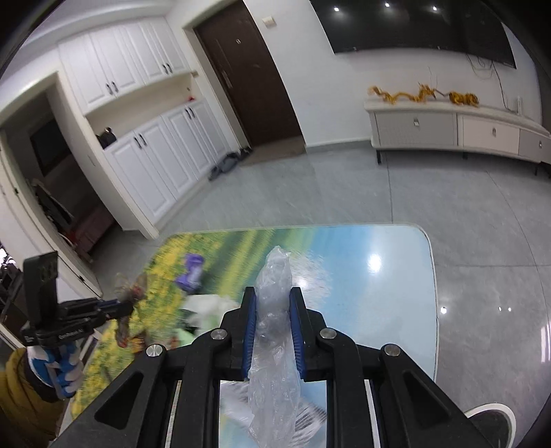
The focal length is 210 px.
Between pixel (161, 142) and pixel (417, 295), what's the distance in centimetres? 217
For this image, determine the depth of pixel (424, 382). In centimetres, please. 5
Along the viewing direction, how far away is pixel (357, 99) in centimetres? 124
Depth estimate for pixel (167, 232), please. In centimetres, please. 171
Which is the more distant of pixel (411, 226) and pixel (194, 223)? pixel (194, 223)
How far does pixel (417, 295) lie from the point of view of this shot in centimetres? 19
